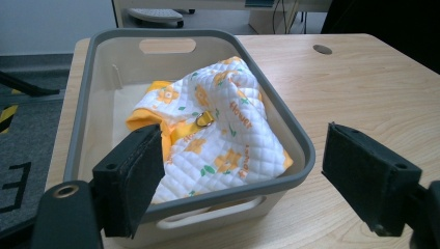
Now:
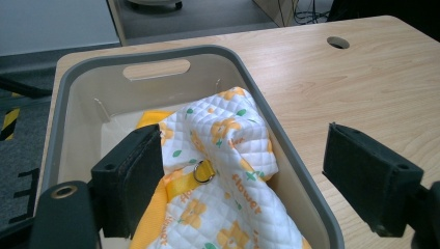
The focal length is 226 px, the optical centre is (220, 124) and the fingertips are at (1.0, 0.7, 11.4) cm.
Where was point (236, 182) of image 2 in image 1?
[233, 108]
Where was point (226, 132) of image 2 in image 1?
[227, 74]
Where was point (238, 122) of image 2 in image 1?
[235, 70]
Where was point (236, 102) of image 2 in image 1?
[234, 65]
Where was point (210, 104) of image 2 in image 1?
[212, 69]
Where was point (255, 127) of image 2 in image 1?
[249, 77]
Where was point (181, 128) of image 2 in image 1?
[186, 90]
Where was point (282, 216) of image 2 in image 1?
[268, 130]
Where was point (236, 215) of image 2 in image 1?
[231, 144]
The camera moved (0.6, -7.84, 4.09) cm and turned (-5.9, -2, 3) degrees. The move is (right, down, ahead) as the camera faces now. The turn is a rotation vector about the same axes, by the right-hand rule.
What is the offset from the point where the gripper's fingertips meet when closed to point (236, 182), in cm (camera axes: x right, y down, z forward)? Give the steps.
Same point in image 1: (233, 108)
Lens distortion: small
Without the rotation = (233, 108) rotated by (5.9, 2, -3) degrees = (240, 83)
Shift in y = 83 − 182 = -99 px
Pixels from centre = 83 − 124 = -41 px
Depth = (focal length × move down − pixels from centre × move ahead) / shift = (226 × (-7.84) − (-41) × 4.09) / (-99) = (-1771.84 − (-167.69)) / (-99) = -1604.15 / (-99) = 16.2 cm
Right of the camera = (x − centre x) × depth / focal length = (236 − 220) × 16.2 / 226 = 1.1 cm
Down from the camera = (y − centre y) × depth / focal length = (182 − 124) × 16.2 / 226 = 4.2 cm
Offset = (right, down, depth) − fingertips = (1.1, 4.2, 16.2) − (1.0, 0.7, 11.4) = (0.1, 3.5, 4.8) cm
Between the fingers? no
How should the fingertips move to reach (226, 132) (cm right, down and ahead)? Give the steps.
Same point in image 1: (227, 74)
Lens distortion: small
Without the rotation = (227, 74) rotated by (5.9, 2, -3) degrees = (232, 48)
Shift in y = 48 − 132 = -84 px
Pixels from centre = 48 − 124 = -76 px
Depth = (focal length × move down − pixels from centre × move ahead) / shift = (226 × (-7.84) − (-76) × 4.09) / (-84) = (-1771.84 − (-310.84)) / (-84) = -1461 / (-84) = 17.4 cm
Right of the camera = (x − centre x) × depth / focal length = (226 − 220) × 17.4 / 226 = 0.5 cm
Down from the camera = (y − centre y) × depth / focal length = (132 − 124) × 17.4 / 226 = 0.6 cm
Offset = (right, down, depth) − fingertips = (0.5, 0.6, 17.4) − (1.0, 0.7, 11.4) = (-0.5, -0.1, 6.0) cm
Between the fingers? no
